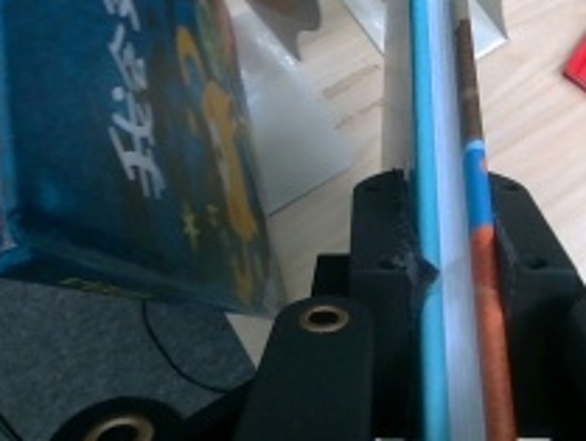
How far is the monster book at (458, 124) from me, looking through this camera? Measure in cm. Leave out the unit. 8.8
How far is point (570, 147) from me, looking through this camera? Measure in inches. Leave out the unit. 15.8
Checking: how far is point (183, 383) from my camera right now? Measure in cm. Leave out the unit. 101.8
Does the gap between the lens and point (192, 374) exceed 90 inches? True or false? false
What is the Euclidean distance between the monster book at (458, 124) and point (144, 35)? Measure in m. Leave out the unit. 0.139
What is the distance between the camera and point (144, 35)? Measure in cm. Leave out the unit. 19.8
